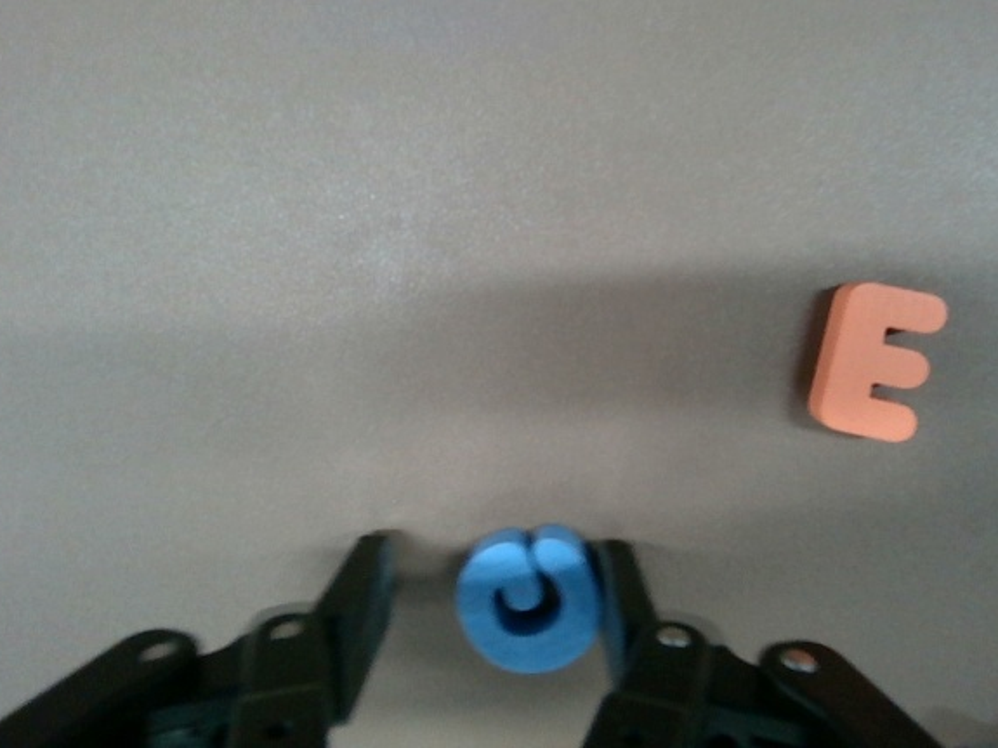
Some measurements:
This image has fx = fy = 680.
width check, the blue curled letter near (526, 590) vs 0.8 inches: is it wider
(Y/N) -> Y
